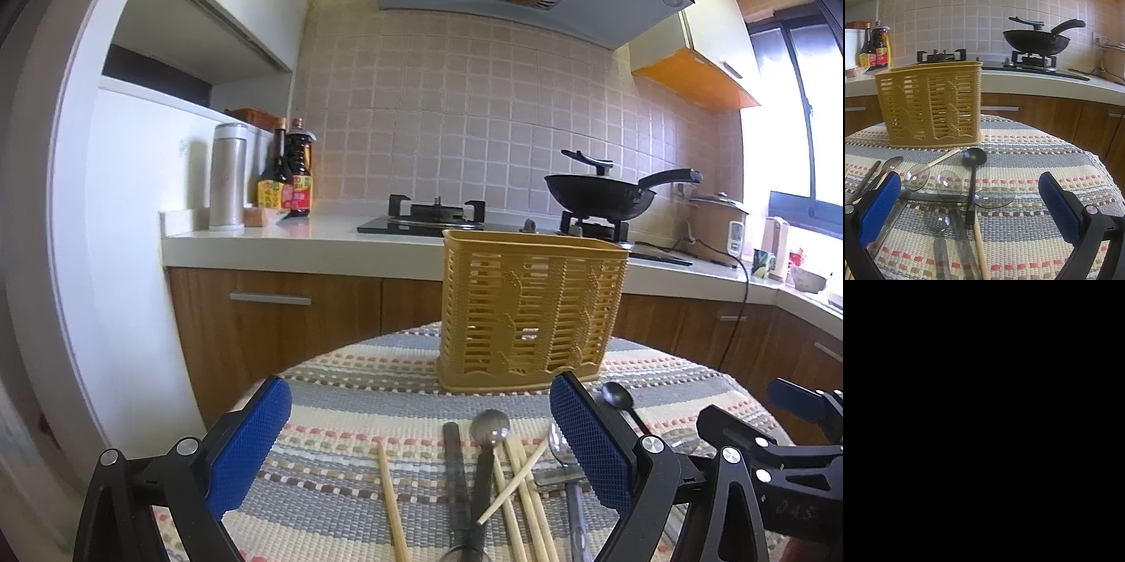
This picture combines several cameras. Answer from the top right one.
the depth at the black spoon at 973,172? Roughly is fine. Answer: Roughly 10 inches
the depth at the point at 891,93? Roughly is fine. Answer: Roughly 10 inches
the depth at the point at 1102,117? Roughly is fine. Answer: Roughly 20 inches
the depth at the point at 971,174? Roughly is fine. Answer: Roughly 10 inches
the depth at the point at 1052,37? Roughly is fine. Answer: Roughly 20 inches
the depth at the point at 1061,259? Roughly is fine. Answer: Roughly 5 inches
